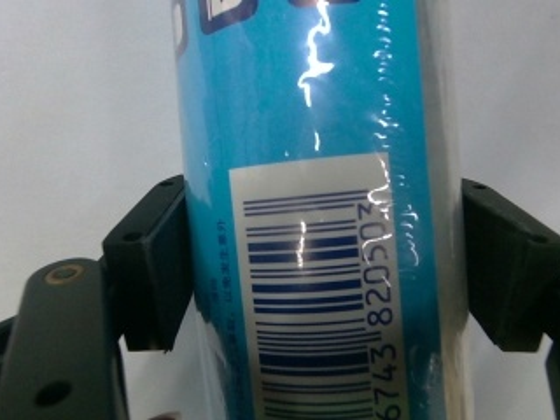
**Along the viewing direction, how far away is the tube at [317, 175]?**
It's about 2.1 in away.

**Using depth, how far is point [30, 244] from the tube at [317, 175]?**
About 4.0 in.

**What is the direct line distance between point [135, 221] and point [151, 119]?**
Somewhere around 1.9 in.

**closest to cam between point [175, 102] and point [135, 221]?**
Point [135, 221], it seems.

